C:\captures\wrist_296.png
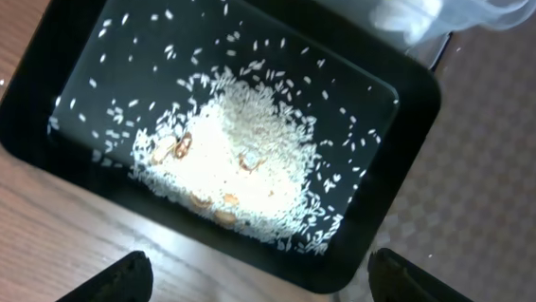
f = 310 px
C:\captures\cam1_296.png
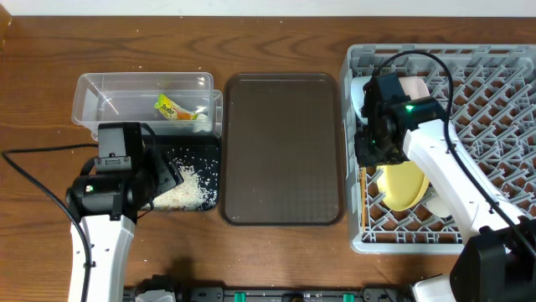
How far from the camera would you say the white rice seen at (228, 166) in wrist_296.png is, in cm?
24.7
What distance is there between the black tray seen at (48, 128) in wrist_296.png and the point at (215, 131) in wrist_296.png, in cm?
12.8
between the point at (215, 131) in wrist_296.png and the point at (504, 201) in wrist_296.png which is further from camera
point at (504, 201) in wrist_296.png
